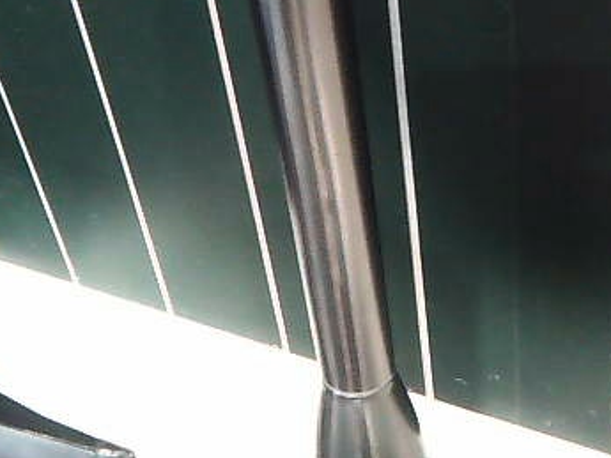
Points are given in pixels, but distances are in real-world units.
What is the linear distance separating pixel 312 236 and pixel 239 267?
185mm

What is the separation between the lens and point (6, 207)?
1.658 feet

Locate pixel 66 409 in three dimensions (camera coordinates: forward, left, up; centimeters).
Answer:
(48.7, 14.8, -11.2)

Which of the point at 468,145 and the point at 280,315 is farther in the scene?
the point at 280,315

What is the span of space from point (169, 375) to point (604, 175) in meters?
0.28

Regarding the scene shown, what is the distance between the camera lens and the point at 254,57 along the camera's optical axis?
0.33 meters

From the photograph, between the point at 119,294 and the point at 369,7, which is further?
the point at 119,294

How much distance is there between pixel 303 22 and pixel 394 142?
118 mm

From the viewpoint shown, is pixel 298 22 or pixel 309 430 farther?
pixel 309 430

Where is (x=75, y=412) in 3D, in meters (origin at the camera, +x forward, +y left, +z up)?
(0.482, 0.141, -0.113)

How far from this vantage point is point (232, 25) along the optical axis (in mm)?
328

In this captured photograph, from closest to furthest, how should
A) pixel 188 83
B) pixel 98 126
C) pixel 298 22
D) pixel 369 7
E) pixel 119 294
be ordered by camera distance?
pixel 298 22
pixel 369 7
pixel 188 83
pixel 98 126
pixel 119 294

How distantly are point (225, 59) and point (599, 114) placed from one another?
5.95 inches

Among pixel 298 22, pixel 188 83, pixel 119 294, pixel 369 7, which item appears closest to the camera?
pixel 298 22

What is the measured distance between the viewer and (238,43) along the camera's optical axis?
1.086 feet

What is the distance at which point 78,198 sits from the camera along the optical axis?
45.6 centimetres

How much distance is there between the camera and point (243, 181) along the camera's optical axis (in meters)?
0.37

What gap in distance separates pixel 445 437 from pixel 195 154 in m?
0.17

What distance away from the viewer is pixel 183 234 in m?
0.42

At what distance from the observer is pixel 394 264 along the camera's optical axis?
34.3 centimetres

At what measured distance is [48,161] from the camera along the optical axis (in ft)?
1.48

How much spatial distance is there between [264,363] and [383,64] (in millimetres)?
198

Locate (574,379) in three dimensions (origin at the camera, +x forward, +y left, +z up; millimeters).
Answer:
(322, -105, -59)
